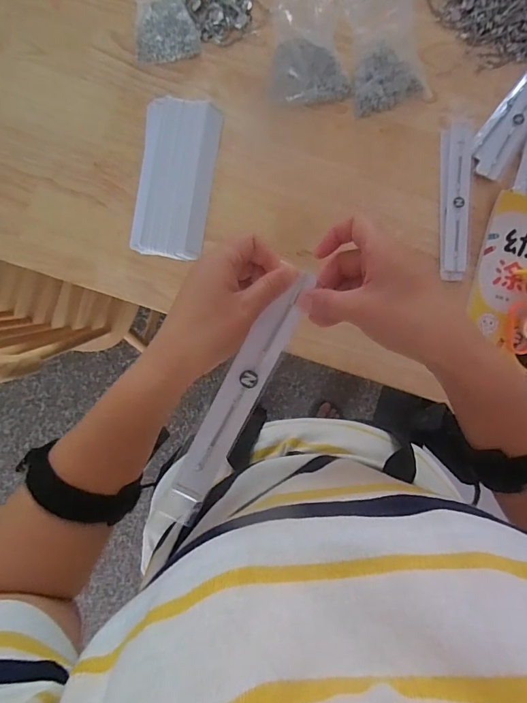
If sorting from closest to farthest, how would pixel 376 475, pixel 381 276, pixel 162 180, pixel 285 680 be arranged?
pixel 285 680, pixel 381 276, pixel 376 475, pixel 162 180

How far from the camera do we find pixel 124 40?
1.927ft

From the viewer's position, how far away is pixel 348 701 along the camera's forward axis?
17.2 cm

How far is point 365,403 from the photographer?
1254 millimetres

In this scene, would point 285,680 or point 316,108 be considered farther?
point 316,108

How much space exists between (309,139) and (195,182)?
0.17 meters

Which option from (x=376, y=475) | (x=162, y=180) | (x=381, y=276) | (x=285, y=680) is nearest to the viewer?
(x=285, y=680)

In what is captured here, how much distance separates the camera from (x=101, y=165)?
586 mm

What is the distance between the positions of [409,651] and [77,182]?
61.5cm

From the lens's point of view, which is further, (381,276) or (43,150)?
(43,150)

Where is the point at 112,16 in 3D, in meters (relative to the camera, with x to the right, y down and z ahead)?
(-0.206, -0.455, 0.585)

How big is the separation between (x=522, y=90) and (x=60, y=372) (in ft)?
4.11

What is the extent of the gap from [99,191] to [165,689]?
572 mm

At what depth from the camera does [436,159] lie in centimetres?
58.8

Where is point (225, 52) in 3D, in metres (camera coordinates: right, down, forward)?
(-0.053, -0.414, 0.597)

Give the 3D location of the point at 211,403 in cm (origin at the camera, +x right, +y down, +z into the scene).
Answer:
(-4.3, 4.3, 35.3)

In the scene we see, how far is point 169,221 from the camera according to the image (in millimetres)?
565

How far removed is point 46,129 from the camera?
1.904ft

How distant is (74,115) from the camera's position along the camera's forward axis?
1.913 ft

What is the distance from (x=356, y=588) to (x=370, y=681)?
36mm

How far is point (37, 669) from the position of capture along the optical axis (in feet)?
0.75

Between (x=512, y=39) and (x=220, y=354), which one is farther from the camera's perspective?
(x=512, y=39)

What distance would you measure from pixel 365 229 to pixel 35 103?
1.765 feet
